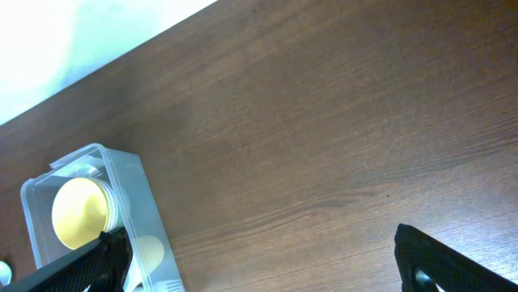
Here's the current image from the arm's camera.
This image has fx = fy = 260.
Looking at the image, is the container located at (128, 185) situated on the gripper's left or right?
left

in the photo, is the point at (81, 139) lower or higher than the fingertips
higher

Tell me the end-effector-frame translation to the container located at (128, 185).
21.3 cm to the left, 16.7 cm down and 29.0 cm forward

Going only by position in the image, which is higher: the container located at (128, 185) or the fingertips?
the container located at (128, 185)

